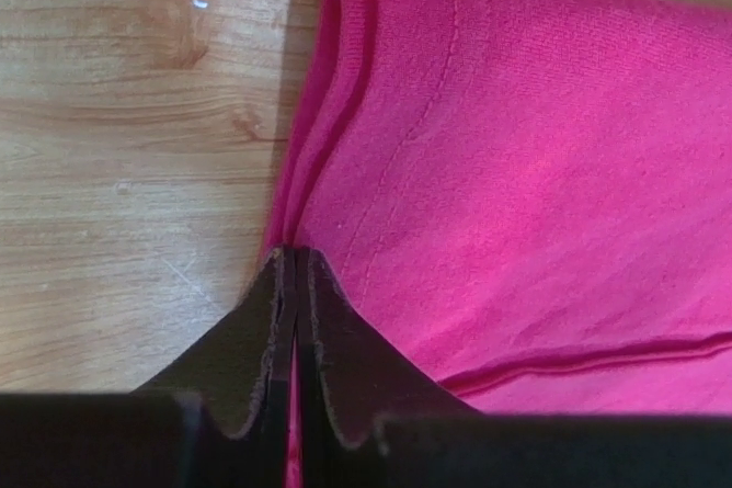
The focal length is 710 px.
Compute the distance between the fingertips and the pink cloth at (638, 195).
(1) 90 mm (2) 152 mm (3) 53 mm (4) 31 mm
Answer: 1
